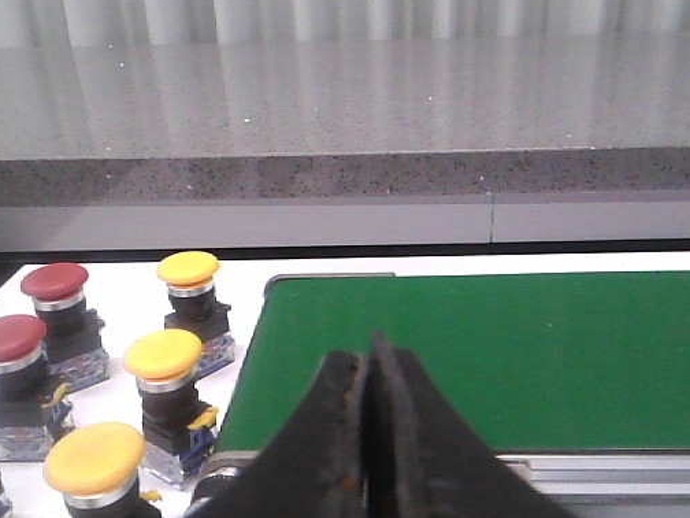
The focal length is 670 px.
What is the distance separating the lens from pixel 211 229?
59.5 centimetres

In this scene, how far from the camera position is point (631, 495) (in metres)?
0.275

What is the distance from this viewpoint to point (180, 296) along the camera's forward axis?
16.54 inches

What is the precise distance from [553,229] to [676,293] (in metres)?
0.207

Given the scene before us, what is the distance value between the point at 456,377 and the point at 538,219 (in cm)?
29.1

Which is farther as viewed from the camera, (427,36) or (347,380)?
(427,36)

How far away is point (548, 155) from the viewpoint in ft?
1.755

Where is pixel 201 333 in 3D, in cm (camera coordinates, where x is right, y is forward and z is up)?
(-9.1, 43.6, -4.8)

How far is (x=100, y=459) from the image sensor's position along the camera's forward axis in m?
0.277

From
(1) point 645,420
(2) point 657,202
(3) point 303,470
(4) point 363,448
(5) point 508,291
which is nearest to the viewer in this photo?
(3) point 303,470

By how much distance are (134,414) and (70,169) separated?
9.79 inches

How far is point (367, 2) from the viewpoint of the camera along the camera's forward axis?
977 millimetres

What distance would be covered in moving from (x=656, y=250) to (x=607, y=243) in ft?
0.138

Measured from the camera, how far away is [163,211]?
588mm

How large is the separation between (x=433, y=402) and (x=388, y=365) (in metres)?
0.016

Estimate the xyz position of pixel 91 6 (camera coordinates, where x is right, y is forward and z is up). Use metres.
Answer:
(-0.373, 0.999, 0.372)

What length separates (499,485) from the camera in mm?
75

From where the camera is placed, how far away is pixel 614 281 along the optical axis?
1.279 feet

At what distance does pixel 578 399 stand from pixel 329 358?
0.709 ft

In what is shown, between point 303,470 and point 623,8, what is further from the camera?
point 623,8

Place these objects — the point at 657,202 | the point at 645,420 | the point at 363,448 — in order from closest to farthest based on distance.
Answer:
the point at 363,448
the point at 645,420
the point at 657,202

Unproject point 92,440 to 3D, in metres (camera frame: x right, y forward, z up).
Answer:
(-0.104, 0.286, -0.075)
